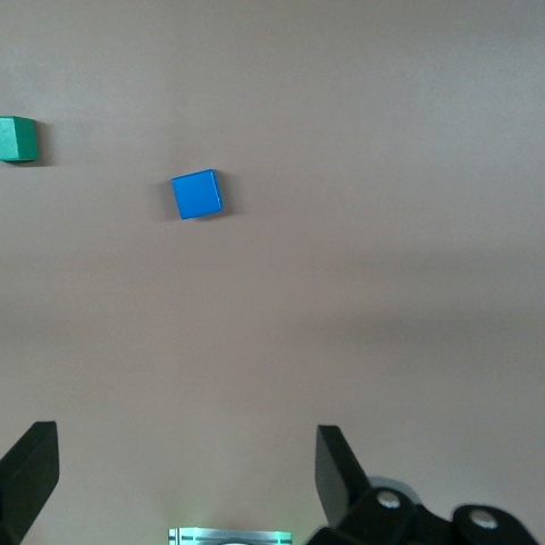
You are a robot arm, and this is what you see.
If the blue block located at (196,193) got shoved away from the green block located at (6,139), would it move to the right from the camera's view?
yes

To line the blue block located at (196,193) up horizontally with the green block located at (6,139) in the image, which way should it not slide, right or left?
right

